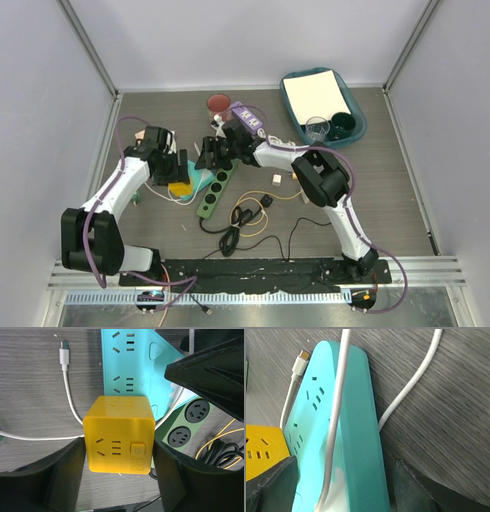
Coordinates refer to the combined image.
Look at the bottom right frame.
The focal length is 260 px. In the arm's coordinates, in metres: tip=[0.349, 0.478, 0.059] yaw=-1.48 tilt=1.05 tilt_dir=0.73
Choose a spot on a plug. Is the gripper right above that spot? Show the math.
Plug: pixel (301, 363)
Where the gripper would land: (343, 462)
Gap right in the picture ~ -0.090 m
Gap up in the picture ~ 0.069 m
Picture right, in the arm's axes = (cos(yaw), sin(yaw)) = (cos(-1.48), sin(-1.48)) = (0.091, -0.996)
Picture up, in the arm's axes = (-sin(yaw), cos(yaw)) = (0.996, 0.091)
Move = gap right * picture right + gap up * picture up = -0.090 * (0.091, -0.996) + 0.069 * (0.996, 0.091) = (0.061, 0.096) m
New position = tip + move = (0.349, 0.478) + (0.061, 0.096) = (0.410, 0.574) m
Distance to move = sqrt(0.061**2 + 0.096**2) = 0.114 m
Lined up (within 0.02 m)? 0.114 >= 0.02, so no
